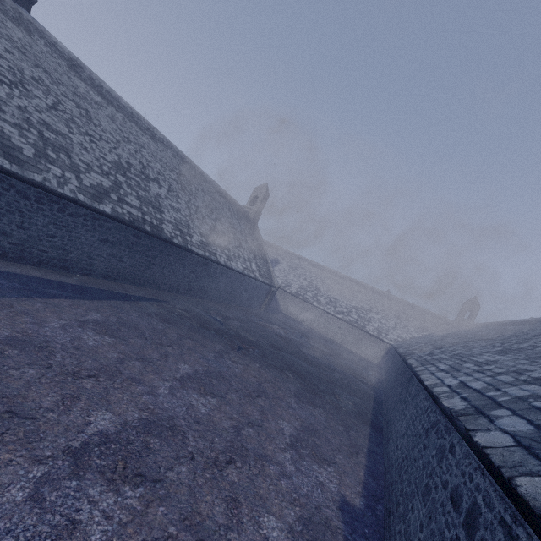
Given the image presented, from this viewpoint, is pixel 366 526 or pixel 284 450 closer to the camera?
pixel 366 526

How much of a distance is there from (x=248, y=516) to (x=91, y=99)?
17937 millimetres

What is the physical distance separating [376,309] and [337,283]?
22.1 ft

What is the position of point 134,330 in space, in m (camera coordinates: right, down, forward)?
(-4.42, 1.97, 8.80)

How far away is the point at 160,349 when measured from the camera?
8391mm

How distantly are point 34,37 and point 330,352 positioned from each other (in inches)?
1022

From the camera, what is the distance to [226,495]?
4.43 m

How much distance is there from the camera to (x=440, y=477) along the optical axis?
4098mm

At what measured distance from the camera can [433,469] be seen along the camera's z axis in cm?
450

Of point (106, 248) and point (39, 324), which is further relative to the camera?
point (106, 248)

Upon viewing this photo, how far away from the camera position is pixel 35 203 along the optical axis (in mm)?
9289

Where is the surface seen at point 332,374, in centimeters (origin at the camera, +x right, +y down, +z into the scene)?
(369, 620, 1606)

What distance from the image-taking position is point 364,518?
5.48 metres

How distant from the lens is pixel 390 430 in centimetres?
942

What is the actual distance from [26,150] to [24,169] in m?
0.91

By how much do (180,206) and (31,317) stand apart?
11.6 metres

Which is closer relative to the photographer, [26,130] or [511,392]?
[511,392]

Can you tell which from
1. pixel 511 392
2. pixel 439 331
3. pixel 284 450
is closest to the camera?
pixel 511 392

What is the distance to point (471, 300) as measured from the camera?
35.2 metres

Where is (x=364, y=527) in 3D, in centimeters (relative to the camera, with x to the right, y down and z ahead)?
(182, 497, 523)

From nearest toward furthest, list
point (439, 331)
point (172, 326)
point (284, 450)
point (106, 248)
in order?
point (284, 450) → point (172, 326) → point (106, 248) → point (439, 331)

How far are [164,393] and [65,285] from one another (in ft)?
21.0

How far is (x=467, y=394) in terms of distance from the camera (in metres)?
5.08
